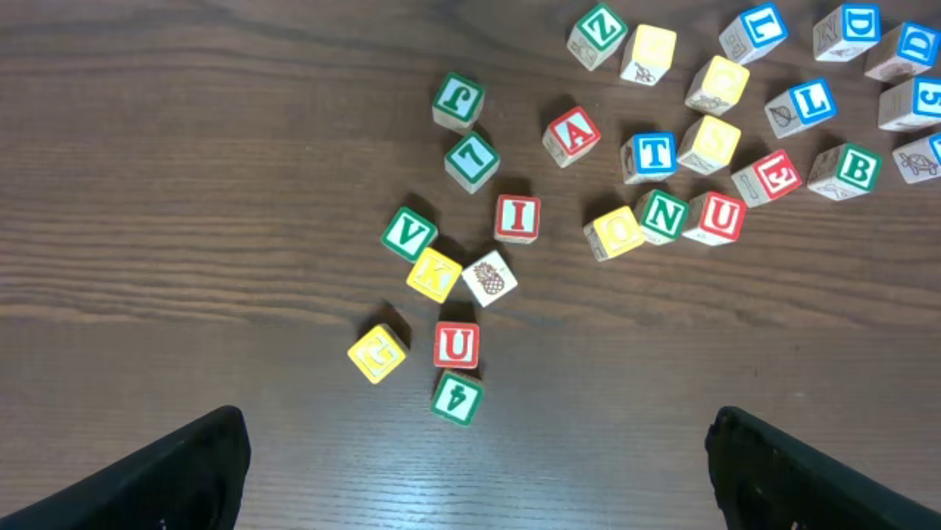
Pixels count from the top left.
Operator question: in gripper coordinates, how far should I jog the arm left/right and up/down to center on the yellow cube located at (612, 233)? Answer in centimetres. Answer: right 10.0 cm, down 5.9 cm
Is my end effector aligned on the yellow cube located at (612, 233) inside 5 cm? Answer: no
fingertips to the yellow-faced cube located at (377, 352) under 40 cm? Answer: yes
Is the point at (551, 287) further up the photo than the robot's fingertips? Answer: yes
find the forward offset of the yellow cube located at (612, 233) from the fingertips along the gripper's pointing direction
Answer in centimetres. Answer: about 24.9 cm
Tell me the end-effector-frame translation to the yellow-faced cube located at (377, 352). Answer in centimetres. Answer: left 6.7 cm, down 12.8 cm, forward 20.1 cm
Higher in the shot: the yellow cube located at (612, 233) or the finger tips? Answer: the yellow cube located at (612, 233)
